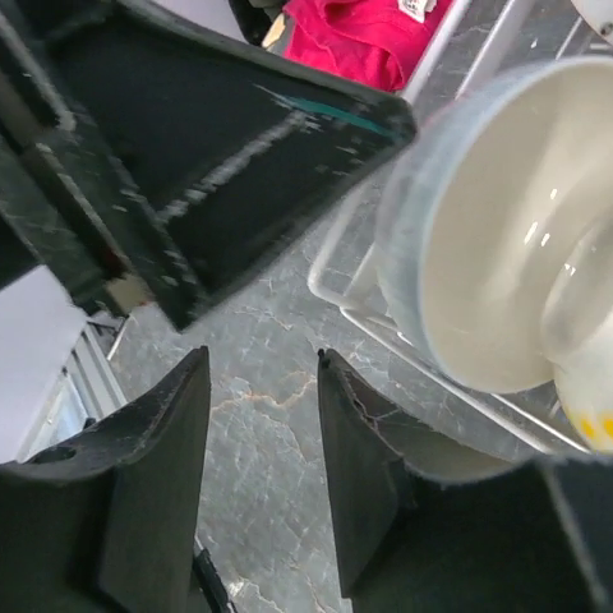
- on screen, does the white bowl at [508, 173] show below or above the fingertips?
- above
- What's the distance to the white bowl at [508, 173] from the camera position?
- 0.158 m
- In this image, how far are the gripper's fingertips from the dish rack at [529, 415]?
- 0.182 m
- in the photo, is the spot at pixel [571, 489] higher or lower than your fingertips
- lower
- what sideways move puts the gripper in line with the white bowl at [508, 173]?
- right by 0.078 m
